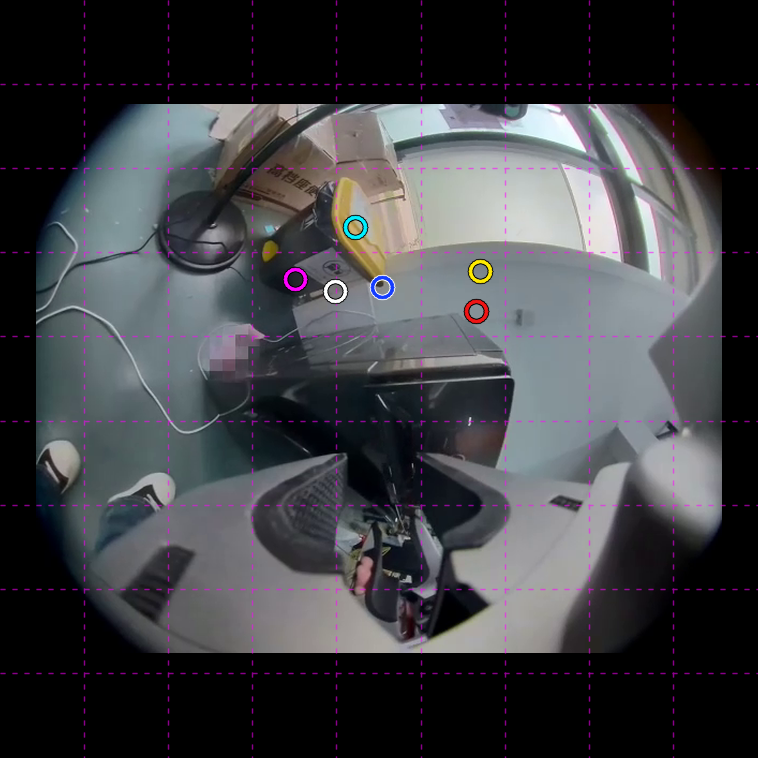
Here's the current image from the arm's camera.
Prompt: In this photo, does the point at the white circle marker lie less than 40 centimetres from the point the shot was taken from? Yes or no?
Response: no

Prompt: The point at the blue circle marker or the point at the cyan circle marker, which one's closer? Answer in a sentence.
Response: The point at the cyan circle marker is the nearer one.

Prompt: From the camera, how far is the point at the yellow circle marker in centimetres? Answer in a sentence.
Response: Its depth is about 61.3 centimetres.

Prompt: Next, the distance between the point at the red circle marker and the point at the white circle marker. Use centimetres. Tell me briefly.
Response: Around 69.7 centimetres.

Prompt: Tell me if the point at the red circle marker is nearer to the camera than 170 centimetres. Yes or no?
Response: yes

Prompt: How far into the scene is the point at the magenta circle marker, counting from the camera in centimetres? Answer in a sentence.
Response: It's about 66.7 centimetres away.

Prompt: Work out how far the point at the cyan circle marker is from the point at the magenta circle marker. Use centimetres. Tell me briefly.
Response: About 39.7 centimetres.

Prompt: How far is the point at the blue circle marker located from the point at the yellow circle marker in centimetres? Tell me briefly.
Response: Straight line: 49.2 centimetres.

